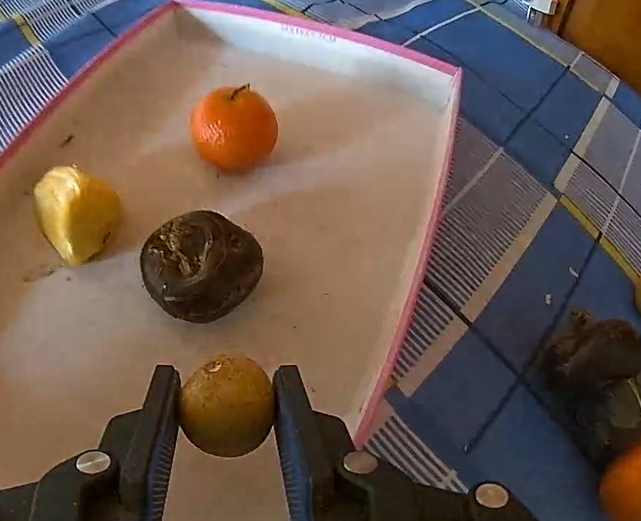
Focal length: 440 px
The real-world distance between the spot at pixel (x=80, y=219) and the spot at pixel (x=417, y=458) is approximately 16.1 centimeters.
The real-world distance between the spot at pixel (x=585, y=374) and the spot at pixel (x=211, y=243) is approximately 15.3 centimeters.
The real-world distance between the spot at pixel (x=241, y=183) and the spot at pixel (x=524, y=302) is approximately 14.7 centimeters.
